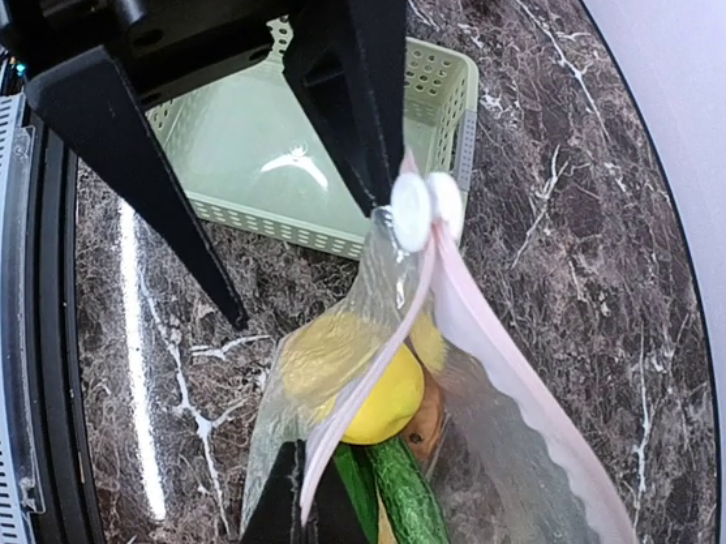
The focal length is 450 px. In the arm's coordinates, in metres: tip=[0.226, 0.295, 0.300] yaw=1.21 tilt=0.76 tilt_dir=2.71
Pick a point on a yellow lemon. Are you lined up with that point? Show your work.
Yellow lemon: pixel (386, 414)
Where the gripper would land, going straight down: (285, 396)
Error right in the image ≈ 0.047 m
Error up in the image ≈ 0.000 m
Image right, in the arm's axes = (cos(yaw), sin(yaw)) = (cos(1.21), sin(1.21)) = (0.353, 0.936)
Image up, in the arm's axes = (-sin(yaw), cos(yaw)) = (-0.936, 0.353)
Move = error right × image right + error up × image up = 0.047 × (0.353, 0.936) + 0.000 × (-0.936, 0.353) = (0.017, 0.044) m
Goal = tip + move = (0.226, 0.295) + (0.017, 0.044) = (0.243, 0.339) m
Length of the move = √(0.017² + 0.044²) = 0.047 m
Lined up (within 0.02 m)? 0.047 ≥ 0.02, so no
